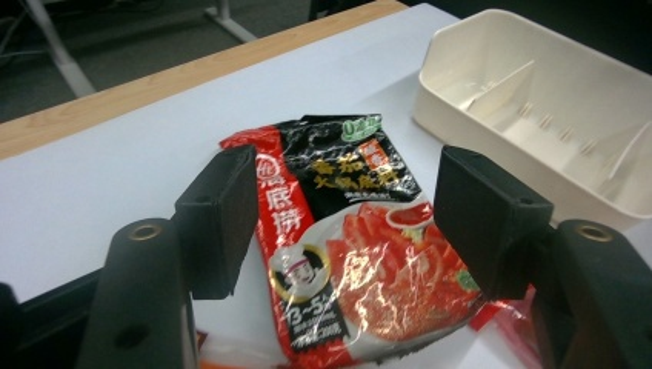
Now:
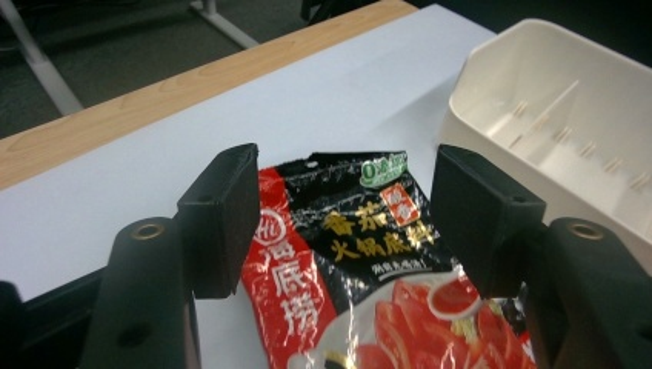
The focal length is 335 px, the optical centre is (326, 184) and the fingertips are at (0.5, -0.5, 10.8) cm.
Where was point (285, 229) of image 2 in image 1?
[279, 169]
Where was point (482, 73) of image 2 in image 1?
[448, 53]
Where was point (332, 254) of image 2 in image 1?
[314, 184]
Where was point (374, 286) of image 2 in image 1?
[344, 205]
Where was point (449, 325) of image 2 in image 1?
[401, 231]
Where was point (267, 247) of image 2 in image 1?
[263, 180]
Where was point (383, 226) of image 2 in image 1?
[359, 170]
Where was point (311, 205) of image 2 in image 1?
[300, 152]
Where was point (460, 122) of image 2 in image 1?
[434, 95]
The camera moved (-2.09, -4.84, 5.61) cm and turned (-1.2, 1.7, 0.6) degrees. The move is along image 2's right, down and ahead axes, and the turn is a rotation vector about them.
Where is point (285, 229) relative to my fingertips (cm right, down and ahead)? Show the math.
Same point in image 1: (279, 169)
Lens distortion: small
With the camera's turn undone = (279, 169) rotated by (1.2, -1.7, -0.6) degrees = (269, 162)
Shift in y = 162 - 229 = -67 px
Pixels from centre = 162 - 184 = -22 px
Depth = (focal length * move down - pixels from centre * move ahead) / shift = (335 * (-4.84) - (-22) * 5.61) / (-67) = (-1621.4 - (-123.42)) / (-67) = -1497.98 / (-67) = 22.4 cm
Right of the camera = (x - centre x) * depth / focal length = (285 - 326) * 22.4 / 335 = -2.7 cm
Down from the camera = (y - centre y) * depth / focal length = (229 - 184) * 22.4 / 335 = 3.0 cm
Offset = (right, down, depth) - fingertips = (-2.7, 3.0, 22.4) - (0.5, -0.5, 10.8) = (-3.2, 3.5, 11.6) cm
Would closing now pinch that exact spot? no
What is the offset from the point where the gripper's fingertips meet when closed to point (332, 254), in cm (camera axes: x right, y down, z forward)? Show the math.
Same point in image 1: (314, 184)
Lens distortion: small
With the camera's turn undone = (314, 184) rotated by (1.2, -1.7, -0.6) degrees = (304, 177)
Shift in y = 177 - 254 = -77 px
Pixels from centre = 177 - 184 = -7 px
Depth = (focal length * move down - pixels from centre * move ahead) / shift = (335 * (-4.84) - (-7) * 5.61) / (-77) = (-1621.4 - (-39.27)) / (-77) = -1582.13 / (-77) = 20.5 cm
Right of the camera = (x - centre x) * depth / focal length = (332 - 326) * 20.5 / 335 = 0.4 cm
Down from the camera = (y - centre y) * depth / focal length = (254 - 184) * 20.5 / 335 = 4.3 cm
Offset = (right, down, depth) - fingertips = (0.4, 4.3, 20.5) - (0.5, -0.5, 10.8) = (-0.1, 4.8, 9.7) cm
Would closing now pinch that exact spot? no
